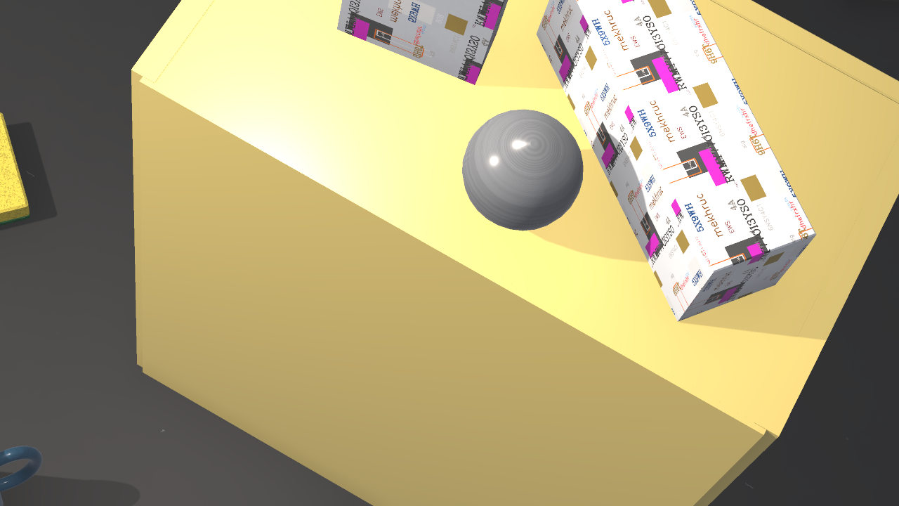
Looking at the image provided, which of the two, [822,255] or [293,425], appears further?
[293,425]

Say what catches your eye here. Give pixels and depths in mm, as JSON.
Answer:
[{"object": "box", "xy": [677, 147], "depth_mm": 1024}]

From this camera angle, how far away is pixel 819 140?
1125 mm

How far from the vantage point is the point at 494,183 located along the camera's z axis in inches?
40.35

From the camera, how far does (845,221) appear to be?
1107mm

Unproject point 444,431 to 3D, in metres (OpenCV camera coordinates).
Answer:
(-0.003, 0.122, 1.300)

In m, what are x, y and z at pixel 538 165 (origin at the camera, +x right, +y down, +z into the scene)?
(0.047, -0.047, 1.020)

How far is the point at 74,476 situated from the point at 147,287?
220mm

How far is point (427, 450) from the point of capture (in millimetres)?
1351

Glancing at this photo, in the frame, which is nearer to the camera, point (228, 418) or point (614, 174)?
point (614, 174)

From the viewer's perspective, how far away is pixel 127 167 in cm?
160.6

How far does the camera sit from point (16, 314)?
5.064 ft

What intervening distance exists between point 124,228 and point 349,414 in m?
0.32

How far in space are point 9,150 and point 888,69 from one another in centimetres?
78.9

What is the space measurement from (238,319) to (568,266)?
13.03 inches

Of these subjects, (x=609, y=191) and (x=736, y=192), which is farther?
(x=609, y=191)

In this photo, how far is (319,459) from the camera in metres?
1.50

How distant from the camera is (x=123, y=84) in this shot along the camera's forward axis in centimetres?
163.5
